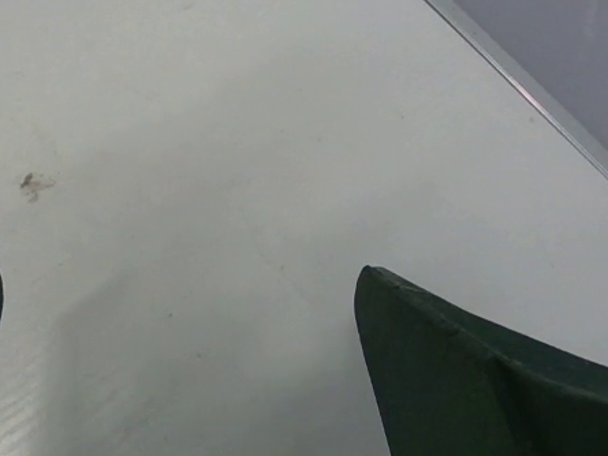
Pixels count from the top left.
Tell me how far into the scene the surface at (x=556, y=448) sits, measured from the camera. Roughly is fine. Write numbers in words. eight centimetres
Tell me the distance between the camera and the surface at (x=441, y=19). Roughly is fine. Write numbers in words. twenty-seven centimetres
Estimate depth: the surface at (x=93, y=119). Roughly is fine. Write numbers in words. twenty-two centimetres
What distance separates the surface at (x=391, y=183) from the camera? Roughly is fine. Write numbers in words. twenty-three centimetres
